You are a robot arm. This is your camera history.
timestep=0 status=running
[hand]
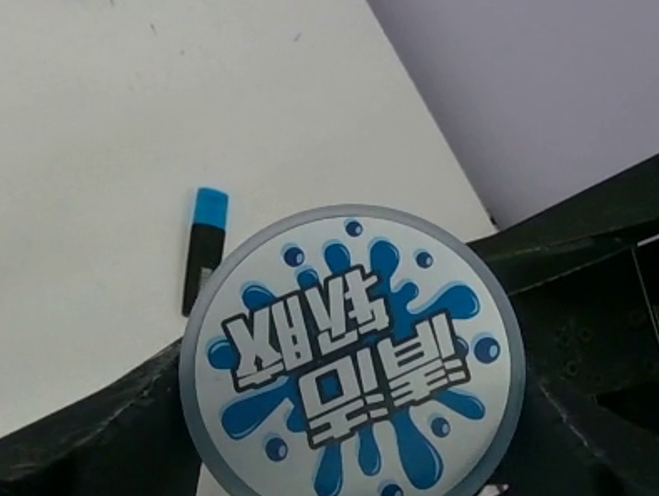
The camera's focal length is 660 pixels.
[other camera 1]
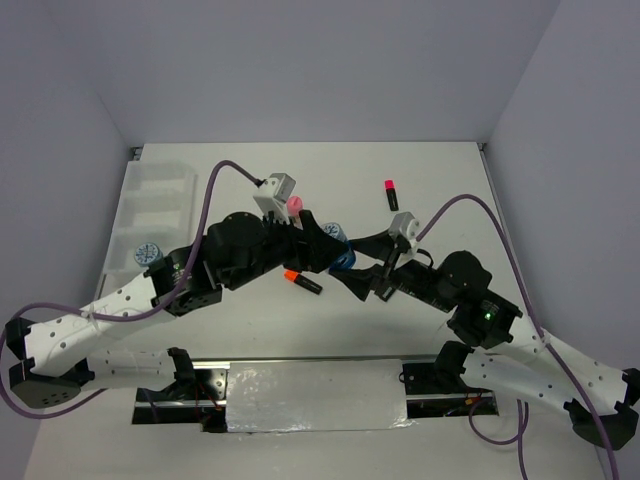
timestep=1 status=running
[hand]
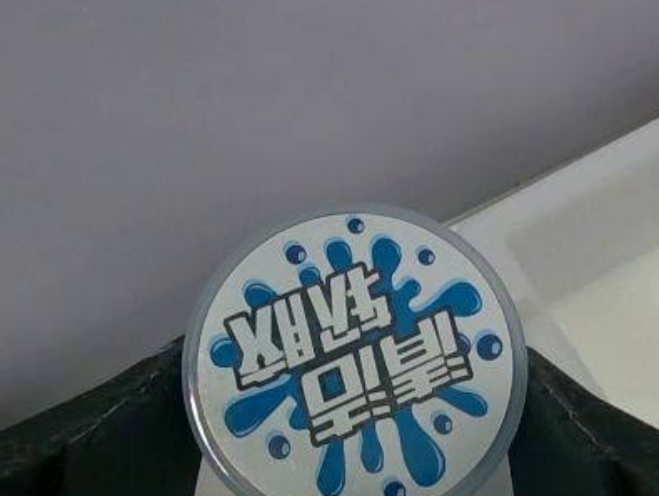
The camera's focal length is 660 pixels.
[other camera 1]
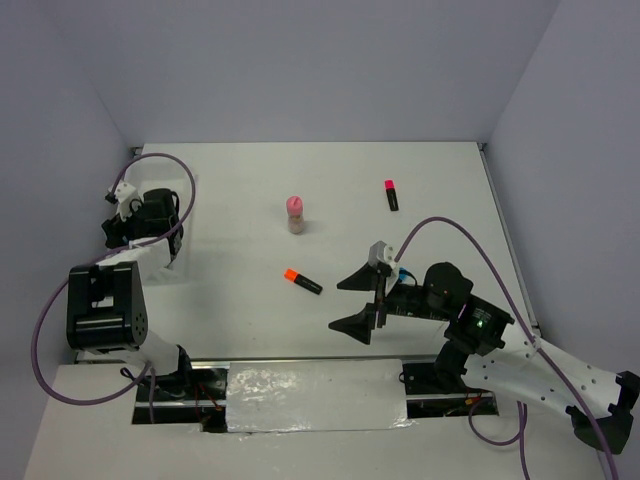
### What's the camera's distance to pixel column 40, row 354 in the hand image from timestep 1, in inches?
12.2 inches

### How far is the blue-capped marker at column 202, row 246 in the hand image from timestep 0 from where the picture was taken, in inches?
20.3 inches

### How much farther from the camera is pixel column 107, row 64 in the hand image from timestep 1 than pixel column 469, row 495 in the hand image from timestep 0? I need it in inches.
3.8 inches

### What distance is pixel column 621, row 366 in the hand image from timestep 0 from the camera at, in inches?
7.6 inches

